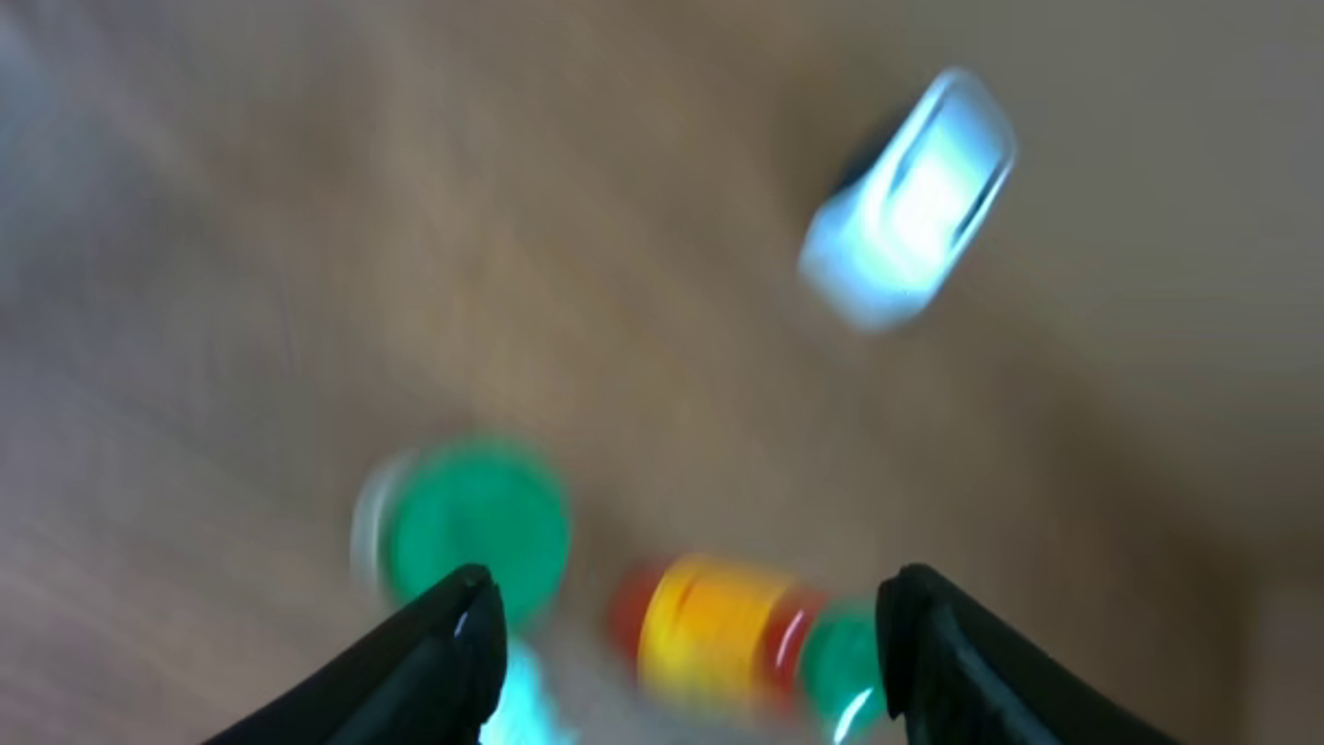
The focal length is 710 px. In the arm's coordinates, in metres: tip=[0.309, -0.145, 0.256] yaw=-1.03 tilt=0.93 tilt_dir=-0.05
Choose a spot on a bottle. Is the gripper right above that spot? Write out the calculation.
Bottle: at (739, 643)
Spot straight below the gripper: (323, 561)
Error right in the picture ≈ 0.143 m
Error up in the picture ≈ -0.031 m
Picture right, in the arm's axes = (cos(yaw), sin(yaw)) = (cos(-1.03), sin(-1.03)) = (0.515, -0.857)
Picture up, in the arm's axes = (-sin(yaw), cos(yaw)) = (0.857, 0.515)
Move = error right × picture right + error up × picture up = 0.143 × (0.515, -0.857) + (-0.031) × (0.857, 0.515) = (0.047, -0.139) m
Target = tip + move = (0.309, -0.145) + (0.047, -0.139) = (0.356, -0.284) m
Distance to move = √(0.047² + (-0.139)²) = 0.147 m
Lined up (within 0.02 m)? 0.147 ≥ 0.02, so no
